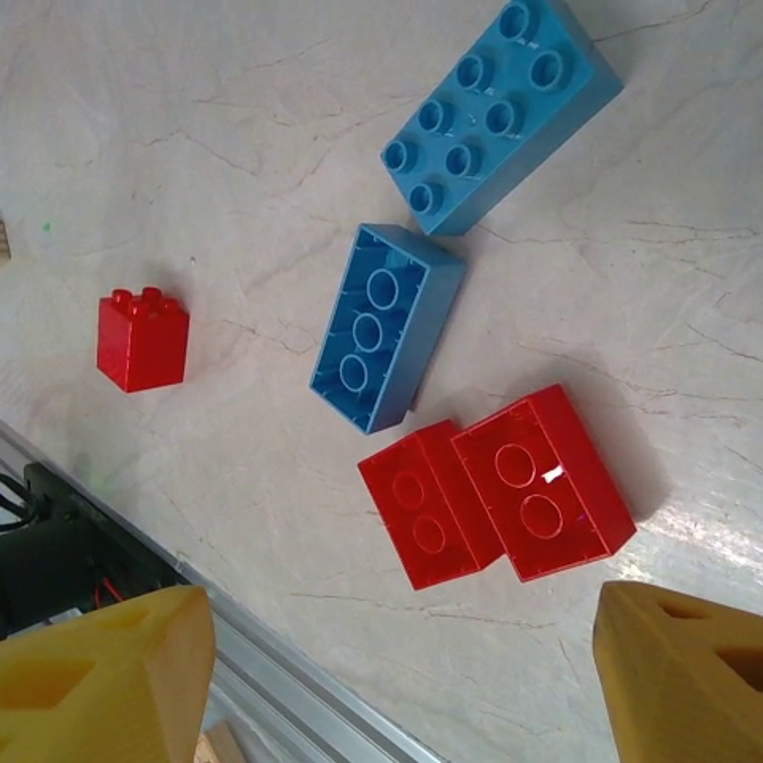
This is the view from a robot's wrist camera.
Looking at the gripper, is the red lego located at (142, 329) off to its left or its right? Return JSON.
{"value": "left"}
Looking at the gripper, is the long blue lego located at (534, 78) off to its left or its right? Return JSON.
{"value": "right"}
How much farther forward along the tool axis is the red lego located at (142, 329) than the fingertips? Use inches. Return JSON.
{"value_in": 8.2}
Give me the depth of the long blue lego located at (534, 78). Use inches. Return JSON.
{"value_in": 6.1}
